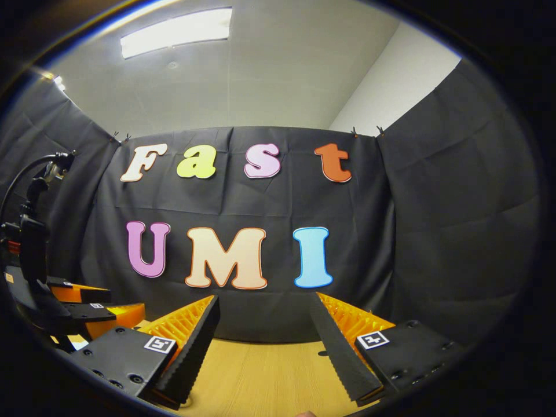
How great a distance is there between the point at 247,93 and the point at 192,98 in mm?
715

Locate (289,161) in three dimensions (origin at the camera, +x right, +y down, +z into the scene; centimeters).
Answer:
(6.4, -29.1, 98.0)

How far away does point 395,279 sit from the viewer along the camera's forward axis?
31.29 inches

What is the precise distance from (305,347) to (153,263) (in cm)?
84.8

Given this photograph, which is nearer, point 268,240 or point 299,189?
point 268,240

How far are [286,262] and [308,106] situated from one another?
7.590 ft

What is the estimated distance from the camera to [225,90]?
69.44 inches

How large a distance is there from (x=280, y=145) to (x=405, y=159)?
0.75 meters

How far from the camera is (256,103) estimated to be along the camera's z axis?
2066 mm

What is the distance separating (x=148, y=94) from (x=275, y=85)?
5.451ft

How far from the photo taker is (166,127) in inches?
89.78

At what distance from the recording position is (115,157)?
35.88 inches

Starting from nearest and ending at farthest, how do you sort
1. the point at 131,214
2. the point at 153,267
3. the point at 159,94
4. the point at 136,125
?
the point at 153,267
the point at 131,214
the point at 159,94
the point at 136,125

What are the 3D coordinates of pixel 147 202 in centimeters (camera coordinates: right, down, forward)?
(-68.0, -4.1, 80.3)

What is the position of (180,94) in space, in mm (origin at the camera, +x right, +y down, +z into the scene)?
(-1191, -1669, 1698)

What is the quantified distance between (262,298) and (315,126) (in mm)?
2730

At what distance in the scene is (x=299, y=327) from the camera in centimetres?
67.0

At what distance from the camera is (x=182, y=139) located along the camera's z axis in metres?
1.01

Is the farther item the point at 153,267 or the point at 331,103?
the point at 331,103

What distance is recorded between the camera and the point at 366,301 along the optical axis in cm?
76.9

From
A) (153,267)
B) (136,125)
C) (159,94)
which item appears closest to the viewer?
(153,267)

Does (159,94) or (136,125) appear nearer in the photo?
(159,94)

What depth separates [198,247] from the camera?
0.75 m
